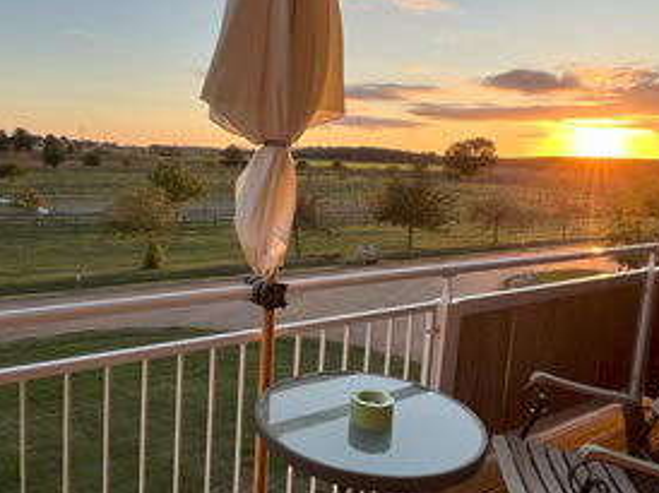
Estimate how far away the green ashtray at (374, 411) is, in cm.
181.8
